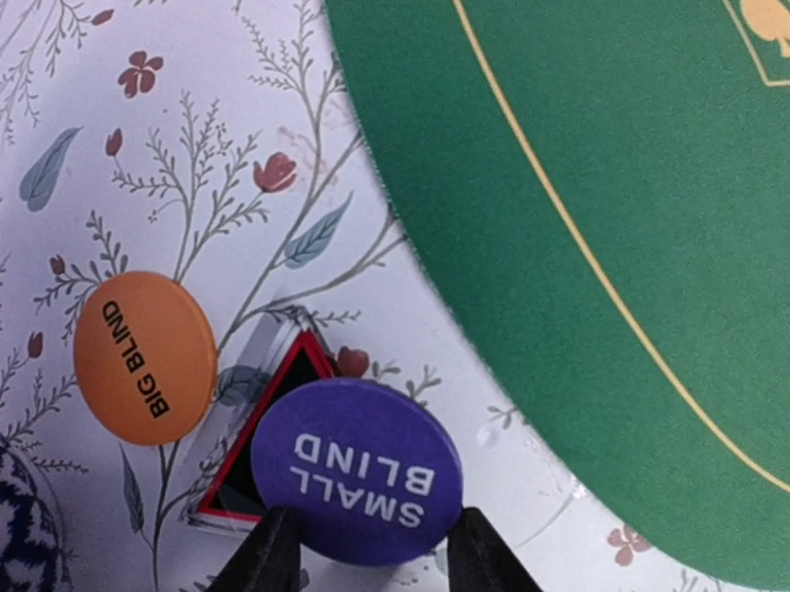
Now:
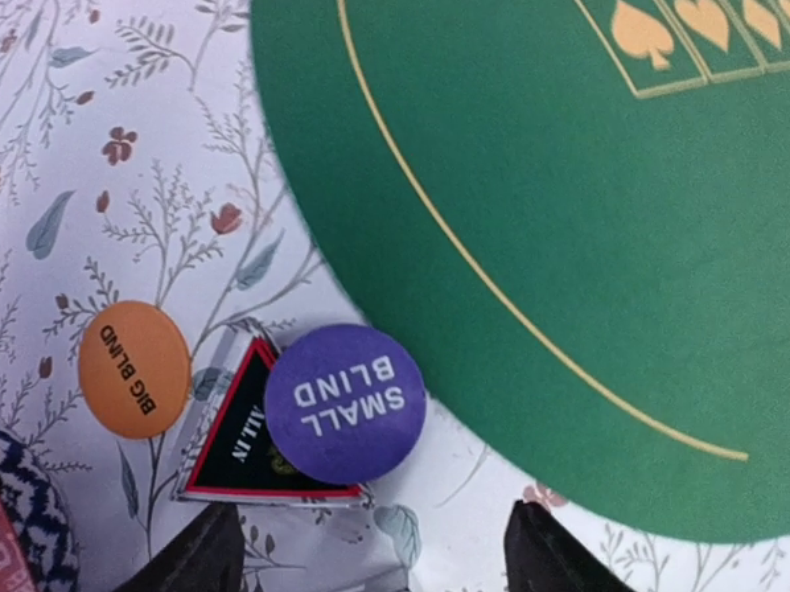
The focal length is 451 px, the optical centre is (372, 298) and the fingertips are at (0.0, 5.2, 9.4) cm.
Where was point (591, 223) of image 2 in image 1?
[720, 226]
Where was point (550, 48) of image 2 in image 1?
[680, 13]
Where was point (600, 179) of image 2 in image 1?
[732, 174]
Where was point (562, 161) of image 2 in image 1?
[694, 148]
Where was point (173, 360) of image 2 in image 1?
[195, 351]
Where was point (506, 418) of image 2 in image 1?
[605, 452]
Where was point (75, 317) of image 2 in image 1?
[73, 286]
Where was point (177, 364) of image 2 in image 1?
[200, 357]
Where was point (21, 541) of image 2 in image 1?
out of view
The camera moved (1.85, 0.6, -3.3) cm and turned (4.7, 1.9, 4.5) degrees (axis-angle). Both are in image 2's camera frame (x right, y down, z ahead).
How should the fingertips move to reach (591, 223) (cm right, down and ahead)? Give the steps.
Match in image 1: (720, 226)
Lens distortion: too large to triangulate
Depth by eye ≈ 13.4 cm
Right of the camera ≈ 7.1 cm
Down from the camera ≈ -2.4 cm
From the fingertips = (right, down, depth) − fingertips = (7.1, -2.4, 13.4) − (0.0, 5.2, 9.4) = (7.1, -7.6, 4.0) cm
Is that point where the fingertips would close? no
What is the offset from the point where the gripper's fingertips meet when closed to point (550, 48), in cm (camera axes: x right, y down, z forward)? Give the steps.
Match in image 1: (680, 13)
Lens distortion: too large to triangulate
Depth by eye ≈ 14.0 cm
Right of the camera ≈ 6.5 cm
Down from the camera ≈ -9.2 cm
From the fingertips = (right, down, depth) − fingertips = (6.5, -9.2, 14.0) − (0.0, 5.2, 9.4) = (6.5, -14.4, 4.6) cm
Is that point where the fingertips would close? no
